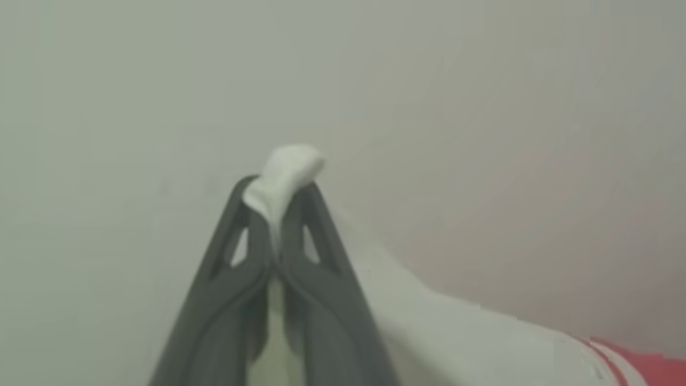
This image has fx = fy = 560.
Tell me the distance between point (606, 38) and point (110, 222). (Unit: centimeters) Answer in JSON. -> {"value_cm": 28.8}
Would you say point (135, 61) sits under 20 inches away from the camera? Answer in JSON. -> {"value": true}
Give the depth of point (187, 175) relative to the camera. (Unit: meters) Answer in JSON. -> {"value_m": 0.282}
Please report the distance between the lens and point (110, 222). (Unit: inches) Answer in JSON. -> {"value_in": 11.0}
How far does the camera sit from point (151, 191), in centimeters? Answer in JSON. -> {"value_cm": 28.0}
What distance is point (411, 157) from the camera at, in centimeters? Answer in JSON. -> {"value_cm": 30.9}
